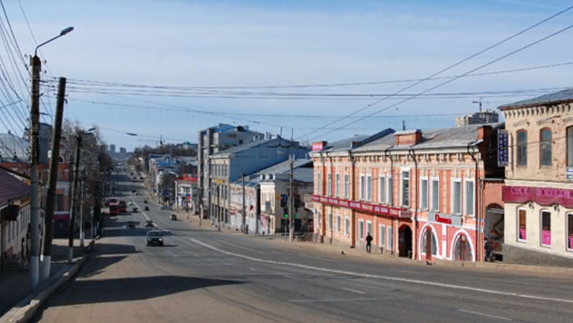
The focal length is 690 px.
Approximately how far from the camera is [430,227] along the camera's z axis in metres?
42.6

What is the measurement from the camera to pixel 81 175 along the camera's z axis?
69562mm

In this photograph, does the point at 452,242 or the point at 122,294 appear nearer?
the point at 122,294

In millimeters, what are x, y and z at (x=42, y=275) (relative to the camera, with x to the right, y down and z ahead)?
(-8925, 4165, 25188)

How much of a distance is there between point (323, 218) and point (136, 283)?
39.7 metres

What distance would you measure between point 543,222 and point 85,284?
2082cm

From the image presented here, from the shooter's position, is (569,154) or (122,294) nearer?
(122,294)

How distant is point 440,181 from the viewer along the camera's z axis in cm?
4106

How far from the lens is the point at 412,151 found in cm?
4422

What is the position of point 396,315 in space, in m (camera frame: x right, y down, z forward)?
(2.55, 3.55, 15.91)

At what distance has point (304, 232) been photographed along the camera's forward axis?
74625 millimetres

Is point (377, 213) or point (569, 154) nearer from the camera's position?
point (569, 154)

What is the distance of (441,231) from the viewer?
41062mm

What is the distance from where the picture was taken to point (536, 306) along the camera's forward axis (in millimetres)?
17125

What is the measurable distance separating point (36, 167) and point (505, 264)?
69.7 ft

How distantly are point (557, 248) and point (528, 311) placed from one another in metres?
16.3

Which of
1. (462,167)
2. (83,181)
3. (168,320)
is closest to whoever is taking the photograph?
(168,320)

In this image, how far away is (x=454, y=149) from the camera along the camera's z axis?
39156mm

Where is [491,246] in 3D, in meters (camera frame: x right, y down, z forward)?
(10.88, 4.52, 36.47)

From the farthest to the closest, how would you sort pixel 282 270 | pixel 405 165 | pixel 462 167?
pixel 405 165 > pixel 462 167 > pixel 282 270

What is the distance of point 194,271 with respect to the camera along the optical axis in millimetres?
31766

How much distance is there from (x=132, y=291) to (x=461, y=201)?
883 inches

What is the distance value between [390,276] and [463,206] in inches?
529
